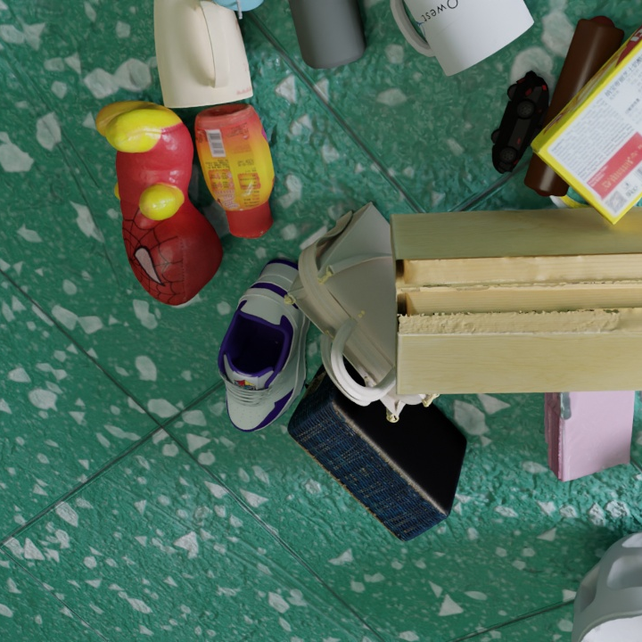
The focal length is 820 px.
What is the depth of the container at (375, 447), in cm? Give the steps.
Opposite edges: (315, 376), (452, 506)
Actual size: about 20.9 cm
Size in pixels = sqrt((452 - 315)^2 + (506 - 376)^2) = 189 px
Depth = focal length * actual size / size in pixels = 820 * 20.9 / 189 = 90.7 cm
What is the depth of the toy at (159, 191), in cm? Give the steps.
Opposite edges: (130, 100), (186, 303)
Actual size: about 21.8 cm
Size in pixels = sqrt((186 - 130)^2 + (303 - 100)^2) = 211 px
Depth = focal length * actual size / size in pixels = 820 * 21.8 / 211 = 84.7 cm
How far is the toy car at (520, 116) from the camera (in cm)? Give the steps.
Opposite edges: (537, 74), (501, 173)
Actual size: about 9.4 cm
Size in pixels = sqrt((537 - 501)^2 + (173 - 74)^2) = 105 px
Depth = focal length * actual size / size in pixels = 820 * 9.4 / 105 = 73.4 cm
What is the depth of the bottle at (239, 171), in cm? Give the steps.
Opposite edges: (222, 104), (255, 237)
Actual size: about 14.1 cm
Size in pixels = sqrt((255 - 222)^2 + (237 - 104)^2) = 137 px
Depth = focal length * actual size / size in pixels = 820 * 14.1 / 137 = 84.4 cm
